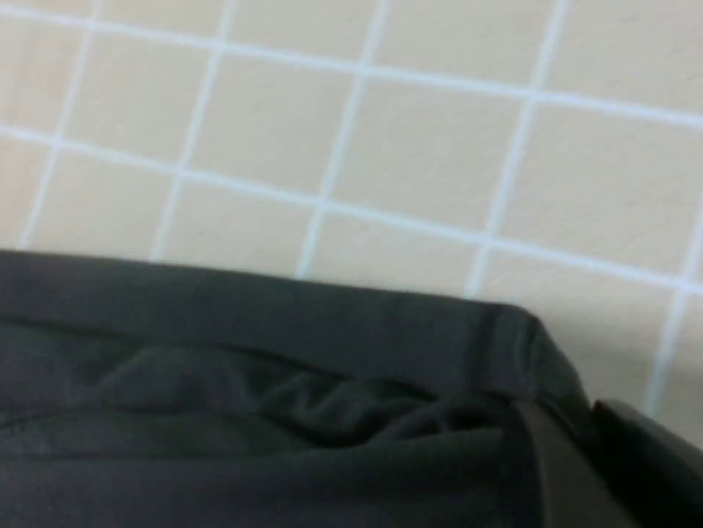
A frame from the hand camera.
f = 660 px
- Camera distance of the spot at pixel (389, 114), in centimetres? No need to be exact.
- about 18 cm
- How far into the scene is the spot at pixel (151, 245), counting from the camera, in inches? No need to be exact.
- about 8 in
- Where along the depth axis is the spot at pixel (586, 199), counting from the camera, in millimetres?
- about 163 mm
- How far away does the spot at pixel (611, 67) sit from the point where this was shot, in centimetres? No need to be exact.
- about 16 cm
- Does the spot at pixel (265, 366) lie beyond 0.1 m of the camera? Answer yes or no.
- yes
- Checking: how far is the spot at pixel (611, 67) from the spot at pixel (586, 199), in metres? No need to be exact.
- about 0.03 m
